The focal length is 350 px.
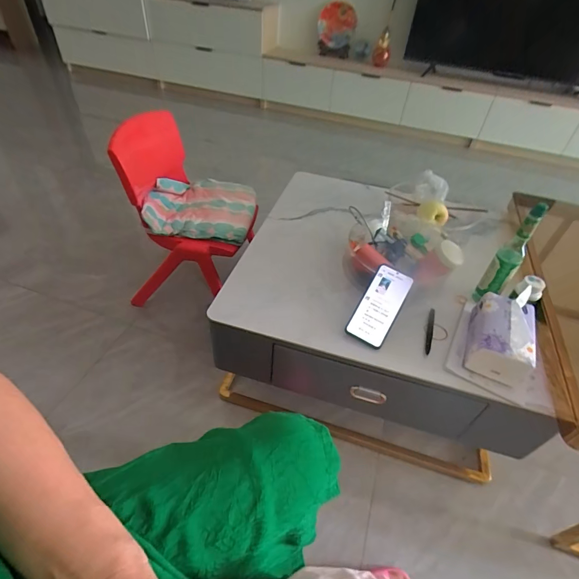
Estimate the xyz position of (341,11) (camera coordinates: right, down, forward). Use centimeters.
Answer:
(30.8, -164.7, 210.2)

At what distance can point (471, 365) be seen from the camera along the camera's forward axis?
648mm

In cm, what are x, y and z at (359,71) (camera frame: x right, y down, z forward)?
(40.3, -125.8, 204.4)

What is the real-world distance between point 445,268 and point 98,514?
706mm

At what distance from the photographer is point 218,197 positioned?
109.6 centimetres

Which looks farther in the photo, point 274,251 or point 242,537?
point 274,251

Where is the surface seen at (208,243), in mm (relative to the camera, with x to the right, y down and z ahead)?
(-222, -126, 976)

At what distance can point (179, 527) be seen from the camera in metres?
0.35

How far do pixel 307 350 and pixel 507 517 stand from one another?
0.62m

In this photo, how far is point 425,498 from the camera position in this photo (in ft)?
2.66

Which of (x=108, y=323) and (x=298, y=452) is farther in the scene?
(x=108, y=323)

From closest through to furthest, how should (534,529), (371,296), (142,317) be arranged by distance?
(371,296)
(534,529)
(142,317)

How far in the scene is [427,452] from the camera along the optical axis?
0.91 m

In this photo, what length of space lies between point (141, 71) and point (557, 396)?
8.395 ft

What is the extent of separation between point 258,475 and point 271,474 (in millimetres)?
17

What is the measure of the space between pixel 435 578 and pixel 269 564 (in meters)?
0.42

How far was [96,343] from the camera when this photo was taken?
1073 mm

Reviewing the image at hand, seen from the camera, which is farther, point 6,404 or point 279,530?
point 279,530

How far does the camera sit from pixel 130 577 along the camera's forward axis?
0.25 m

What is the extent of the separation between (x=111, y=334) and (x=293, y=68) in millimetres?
1808

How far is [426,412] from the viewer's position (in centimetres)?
70.3

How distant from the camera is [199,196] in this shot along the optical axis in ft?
3.64

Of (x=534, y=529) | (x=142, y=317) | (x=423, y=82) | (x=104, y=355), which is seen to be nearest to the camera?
(x=534, y=529)
